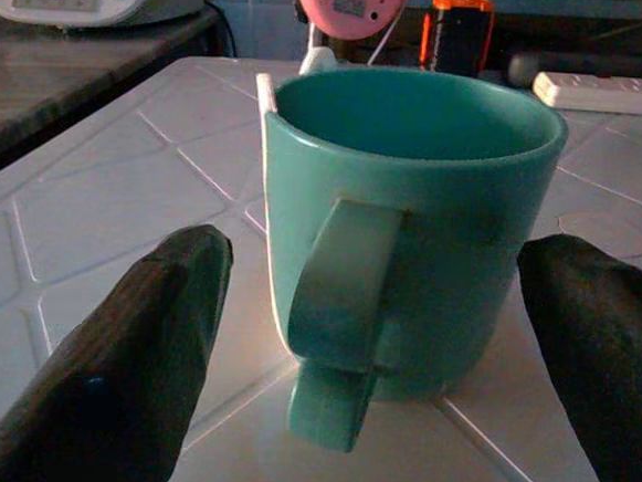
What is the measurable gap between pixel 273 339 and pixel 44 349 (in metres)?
0.083

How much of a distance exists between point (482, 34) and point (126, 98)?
0.364 meters

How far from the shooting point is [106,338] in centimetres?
6.2

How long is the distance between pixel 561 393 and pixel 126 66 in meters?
0.553

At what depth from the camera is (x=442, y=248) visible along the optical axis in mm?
102

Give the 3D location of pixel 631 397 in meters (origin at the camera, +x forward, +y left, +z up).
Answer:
(0.063, -0.044, -0.022)

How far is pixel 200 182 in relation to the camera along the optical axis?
0.915 feet

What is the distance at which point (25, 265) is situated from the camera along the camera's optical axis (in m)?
0.205

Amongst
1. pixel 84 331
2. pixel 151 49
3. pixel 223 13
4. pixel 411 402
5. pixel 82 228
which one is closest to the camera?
pixel 84 331

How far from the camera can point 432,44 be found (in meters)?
0.481

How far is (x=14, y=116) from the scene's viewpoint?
1.180 feet

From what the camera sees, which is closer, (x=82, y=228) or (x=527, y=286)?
(x=527, y=286)

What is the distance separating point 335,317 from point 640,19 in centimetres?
62.1

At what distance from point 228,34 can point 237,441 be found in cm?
85.9

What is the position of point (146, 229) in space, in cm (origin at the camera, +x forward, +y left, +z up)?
(23.3, 9.0, 0.6)

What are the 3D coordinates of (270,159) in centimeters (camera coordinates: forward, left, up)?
(11.5, 1.3, 2.1)

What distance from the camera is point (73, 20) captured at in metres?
0.590

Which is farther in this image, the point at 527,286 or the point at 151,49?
the point at 151,49

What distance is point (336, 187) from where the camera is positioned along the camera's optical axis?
9.9cm

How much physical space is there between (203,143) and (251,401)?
22.8 centimetres

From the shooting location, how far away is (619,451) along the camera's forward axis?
0.066 meters

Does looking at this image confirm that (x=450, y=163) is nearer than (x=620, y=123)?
Yes

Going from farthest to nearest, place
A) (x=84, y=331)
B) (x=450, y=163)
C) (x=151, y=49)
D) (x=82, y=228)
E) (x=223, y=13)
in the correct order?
(x=223, y=13) > (x=151, y=49) > (x=82, y=228) > (x=450, y=163) > (x=84, y=331)
